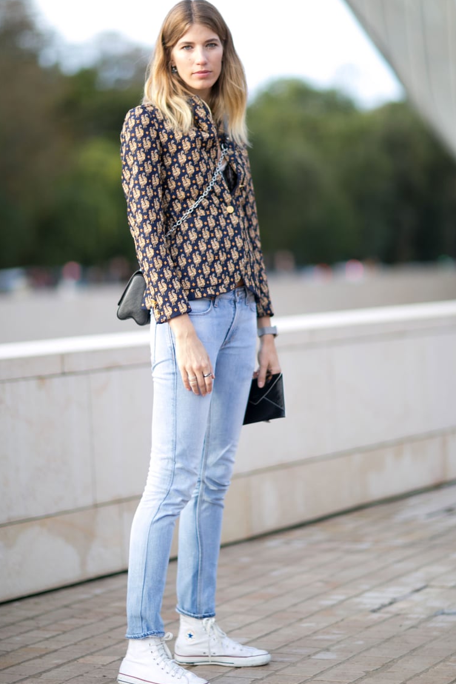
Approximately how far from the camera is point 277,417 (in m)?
7.16

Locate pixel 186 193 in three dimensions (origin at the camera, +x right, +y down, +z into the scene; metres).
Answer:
(-0.13, -0.45, 6.60)

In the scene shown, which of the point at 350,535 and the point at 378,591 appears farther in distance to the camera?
the point at 350,535

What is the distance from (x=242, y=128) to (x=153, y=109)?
0.56 metres

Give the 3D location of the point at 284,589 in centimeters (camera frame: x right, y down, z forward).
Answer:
(24, 106, 933)

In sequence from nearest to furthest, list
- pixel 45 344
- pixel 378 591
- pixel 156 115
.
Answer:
pixel 156 115 → pixel 378 591 → pixel 45 344

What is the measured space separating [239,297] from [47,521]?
116 inches

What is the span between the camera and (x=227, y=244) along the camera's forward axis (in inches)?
262

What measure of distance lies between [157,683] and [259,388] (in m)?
1.18

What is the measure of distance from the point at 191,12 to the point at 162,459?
1.38m

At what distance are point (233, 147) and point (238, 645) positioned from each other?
1680mm

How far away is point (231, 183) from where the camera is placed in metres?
6.90

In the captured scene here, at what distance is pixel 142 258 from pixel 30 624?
8.17 ft

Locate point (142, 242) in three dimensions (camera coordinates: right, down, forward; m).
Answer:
(-0.25, -0.30, 6.44)

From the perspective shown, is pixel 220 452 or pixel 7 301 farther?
pixel 7 301

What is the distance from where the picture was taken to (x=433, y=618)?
8193mm

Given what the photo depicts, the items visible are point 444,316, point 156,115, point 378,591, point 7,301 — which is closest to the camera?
point 156,115

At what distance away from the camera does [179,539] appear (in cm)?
716

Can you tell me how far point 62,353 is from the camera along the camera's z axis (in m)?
9.69

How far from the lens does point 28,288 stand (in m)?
75.7

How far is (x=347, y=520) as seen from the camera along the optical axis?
12045 millimetres

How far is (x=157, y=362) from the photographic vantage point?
658 centimetres

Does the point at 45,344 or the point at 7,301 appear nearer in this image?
the point at 45,344
